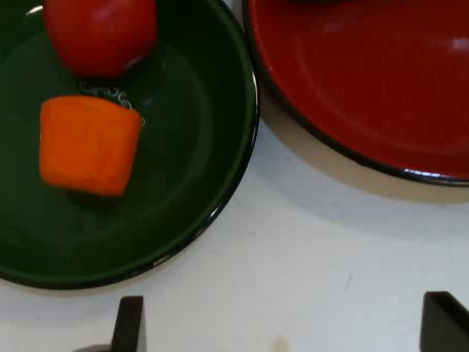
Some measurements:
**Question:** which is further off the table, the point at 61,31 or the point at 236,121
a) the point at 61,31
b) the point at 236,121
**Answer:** a) the point at 61,31

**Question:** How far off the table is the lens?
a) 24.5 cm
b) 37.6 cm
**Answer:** b) 37.6 cm

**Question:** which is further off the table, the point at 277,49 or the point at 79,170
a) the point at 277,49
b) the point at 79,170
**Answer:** b) the point at 79,170

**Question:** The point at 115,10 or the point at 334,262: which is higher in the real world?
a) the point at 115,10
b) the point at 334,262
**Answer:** a) the point at 115,10

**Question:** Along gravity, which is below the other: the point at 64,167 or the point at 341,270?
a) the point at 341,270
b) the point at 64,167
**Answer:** a) the point at 341,270

